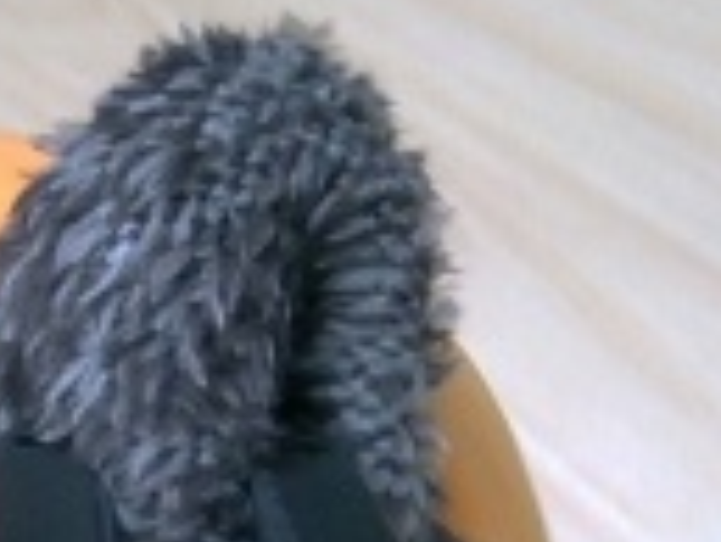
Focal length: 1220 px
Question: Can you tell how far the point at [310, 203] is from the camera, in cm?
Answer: Close to 11 centimetres.

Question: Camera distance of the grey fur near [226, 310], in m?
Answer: About 0.10 metres.

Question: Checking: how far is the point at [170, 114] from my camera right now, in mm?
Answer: About 109 millimetres.

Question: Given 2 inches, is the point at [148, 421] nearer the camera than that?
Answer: no

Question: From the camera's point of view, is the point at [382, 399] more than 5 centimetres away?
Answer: yes

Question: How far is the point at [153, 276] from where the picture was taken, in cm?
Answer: Maybe 10 centimetres.

